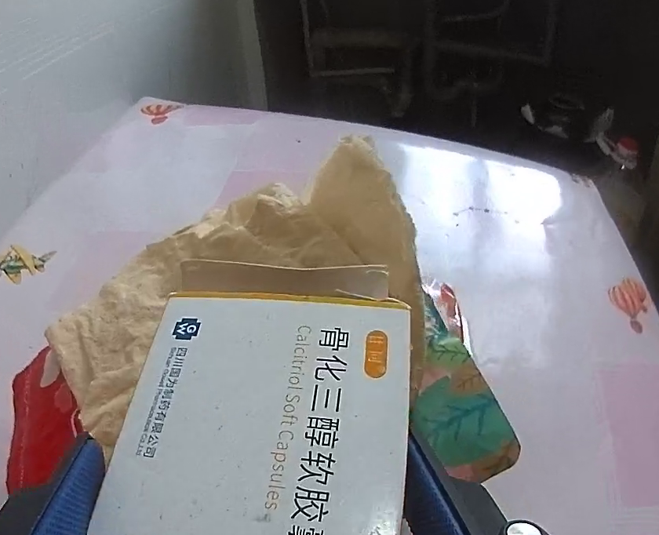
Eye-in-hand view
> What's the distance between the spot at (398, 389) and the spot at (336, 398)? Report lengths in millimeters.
roughly 15 millimeters
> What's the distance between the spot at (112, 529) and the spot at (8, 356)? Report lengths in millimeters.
roughly 256 millimeters
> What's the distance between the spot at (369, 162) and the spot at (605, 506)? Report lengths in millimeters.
roughly 198 millimeters
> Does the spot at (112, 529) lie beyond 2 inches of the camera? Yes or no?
yes
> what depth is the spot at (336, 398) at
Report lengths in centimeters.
roughly 10.7 centimeters
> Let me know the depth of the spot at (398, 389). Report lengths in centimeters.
roughly 10.9 centimeters
